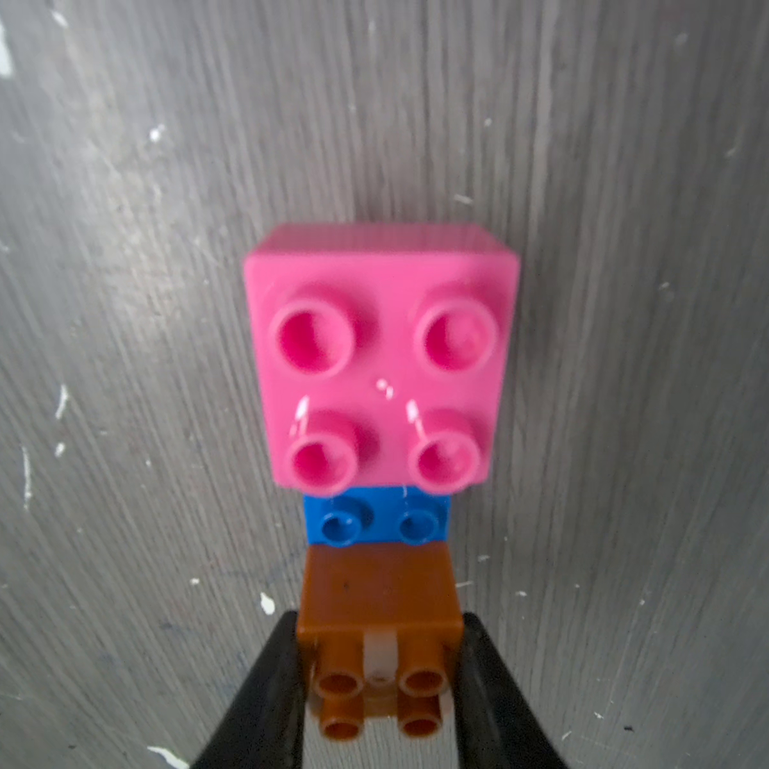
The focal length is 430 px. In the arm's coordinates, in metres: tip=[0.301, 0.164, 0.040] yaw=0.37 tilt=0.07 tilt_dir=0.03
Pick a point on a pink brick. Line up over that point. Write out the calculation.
Pink brick: at (394, 382)
Where the gripper would land: (399, 632)
Error right in the picture: about -0.002 m
Error up in the picture: about 0.062 m
Picture right, in the arm's axes = (cos(yaw), sin(yaw)) = (cos(0.37), sin(0.37)) = (0.932, 0.362)
Picture up, in the arm's axes = (-sin(yaw), cos(yaw)) = (-0.362, 0.932)
Move = error right * picture right + error up * picture up = -0.002 * (0.932, 0.362) + 0.062 * (-0.362, 0.932) = (-0.024, 0.057) m
New position = tip + move = (0.301, 0.164) + (-0.024, 0.057) = (0.277, 0.221) m
Length of the move = sqrt((-0.024)^2 + 0.057^2) = 0.062 m
Lined up already (within 0.02 m)? 0.062 >= 0.02, so no
